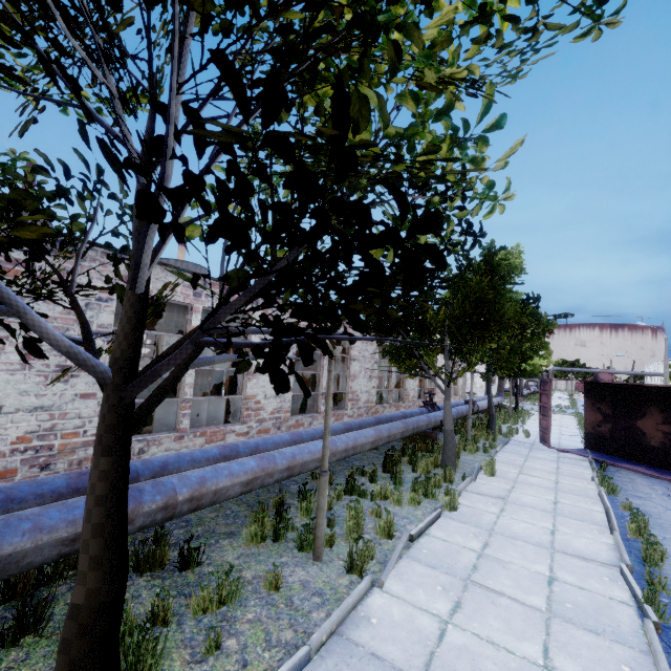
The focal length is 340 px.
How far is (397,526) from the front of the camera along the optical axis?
256 inches

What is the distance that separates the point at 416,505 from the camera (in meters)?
7.39

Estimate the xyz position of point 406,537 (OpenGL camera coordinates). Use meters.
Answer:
(1.22, -3.48, -5.79)

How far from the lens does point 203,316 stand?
13633mm

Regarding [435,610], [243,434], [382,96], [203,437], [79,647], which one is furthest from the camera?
[243,434]

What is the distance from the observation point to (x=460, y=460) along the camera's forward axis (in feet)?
38.6

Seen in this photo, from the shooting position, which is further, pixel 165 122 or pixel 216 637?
pixel 216 637

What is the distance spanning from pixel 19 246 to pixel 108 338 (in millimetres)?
4238

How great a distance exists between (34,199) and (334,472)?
8650mm

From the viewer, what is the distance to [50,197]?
3.41m

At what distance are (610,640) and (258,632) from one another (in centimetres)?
416

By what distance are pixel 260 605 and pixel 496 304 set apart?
25.5 feet

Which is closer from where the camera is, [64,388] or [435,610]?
[435,610]

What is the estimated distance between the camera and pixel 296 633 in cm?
376

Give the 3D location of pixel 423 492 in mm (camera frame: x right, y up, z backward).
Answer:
(2104, -3767, -8062)

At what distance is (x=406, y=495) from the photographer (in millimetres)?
7508

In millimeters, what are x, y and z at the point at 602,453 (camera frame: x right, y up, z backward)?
(11221, -4960, -14109)

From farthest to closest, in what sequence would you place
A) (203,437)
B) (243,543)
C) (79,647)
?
(203,437) > (243,543) > (79,647)

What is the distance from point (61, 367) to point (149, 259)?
17.1 ft

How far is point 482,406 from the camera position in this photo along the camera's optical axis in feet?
71.1

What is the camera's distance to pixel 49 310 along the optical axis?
603 cm

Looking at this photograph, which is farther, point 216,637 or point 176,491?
point 176,491

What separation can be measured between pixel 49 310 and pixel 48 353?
0.77 m
